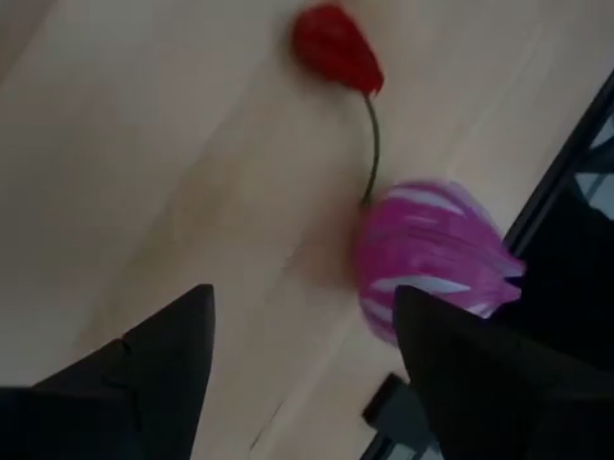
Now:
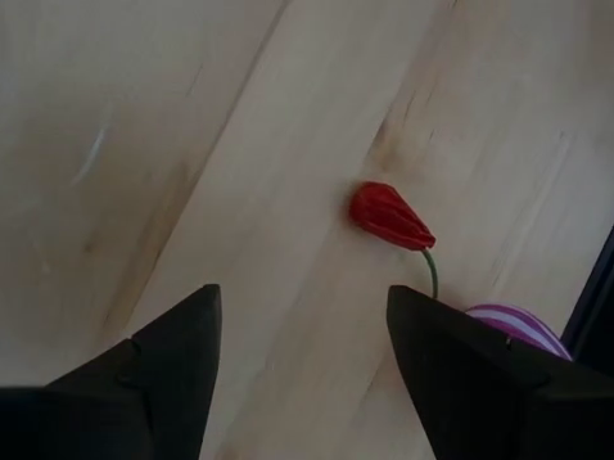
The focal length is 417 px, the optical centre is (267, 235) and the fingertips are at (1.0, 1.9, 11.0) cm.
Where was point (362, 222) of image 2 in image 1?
[305, 55]
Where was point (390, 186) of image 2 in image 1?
[345, 11]
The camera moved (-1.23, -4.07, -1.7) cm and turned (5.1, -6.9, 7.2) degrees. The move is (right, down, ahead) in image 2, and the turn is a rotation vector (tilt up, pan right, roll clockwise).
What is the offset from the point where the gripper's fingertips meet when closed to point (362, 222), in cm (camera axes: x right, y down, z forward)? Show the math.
Same point in image 1: (305, 55)
Lens distortion: small
With the camera's turn undone = (305, 55) rotated by (-5.1, 6.9, -7.2) degrees = (334, 89)
Parallax in y = 89 − 222 = -133 px
Pixels from centre = 89 − 235 = -146 px
Depth = (focal length × move down − pixels from centre × move ahead) ÷ parallax = (417 × (-4.07) − (-146) × (-1.7)) ÷ (-133) = (-1697.19 − 248.2) ÷ (-133) = -1945.39 ÷ (-133) = 14.6 cm
Right of the camera = (x − centre x) × depth ÷ focal length = (362 − 267) × 14.6 ÷ 417 = 3.3 cm
Down from the camera = (y − centre y) × depth ÷ focal length = (222 − 235) × 14.6 ÷ 417 = -0.5 cm
Offset = (right, down, depth) − fingertips = (3.3, -0.5, 14.6) − (1.0, 1.9, 11.0) = (2.3, -2.4, 3.6) cm
Between the fingers? no
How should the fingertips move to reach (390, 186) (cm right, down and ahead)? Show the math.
Same point in image 1: (345, 11)
Lens distortion: small
With the camera's turn undone = (345, 11) rotated by (-5.1, 6.9, -7.2) degrees = (367, 41)
Parallax in y = 41 − 186 = -145 px
Pixels from centre = 41 − 235 = -194 px
Depth = (focal length × move down − pixels from centre × move ahead) ÷ parallax = (417 × (-4.07) − (-194) × (-1.7)) ÷ (-145) = (-1697.19 − 329.8) ÷ (-145) = -2026.99 ÷ (-145) = 14.0 cm
Right of the camera = (x − centre x) × depth ÷ focal length = (390 − 267) × 14.0 ÷ 417 = 4.1 cm
Down from the camera = (y − centre y) × depth ÷ focal length = (186 − 235) × 14.0 ÷ 417 = -1.6 cm
Offset = (right, down, depth) − fingertips = (4.1, -1.6, 14.0) − (1.0, 1.9, 11.0) = (3.1, -3.5, 3.0) cm
Between the fingers? no
